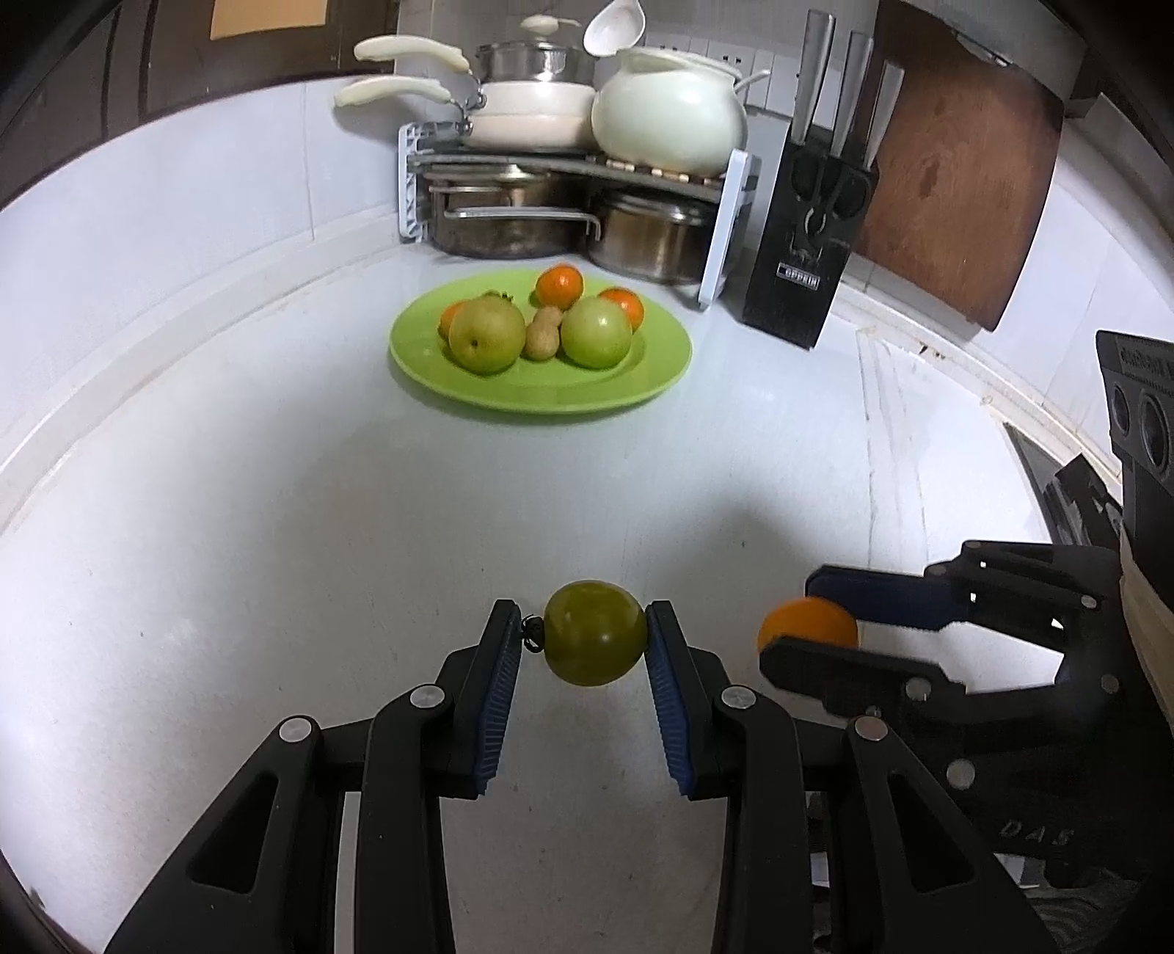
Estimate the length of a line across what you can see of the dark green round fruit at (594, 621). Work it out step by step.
True span: about 2.8 cm
Endpoints: (594, 579), (596, 686)
Apparent span = sqrt((596 - 594)^2 + (686 - 579)^2) = 107 px
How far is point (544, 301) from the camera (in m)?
0.347
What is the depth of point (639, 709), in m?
0.156
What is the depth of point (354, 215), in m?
0.418
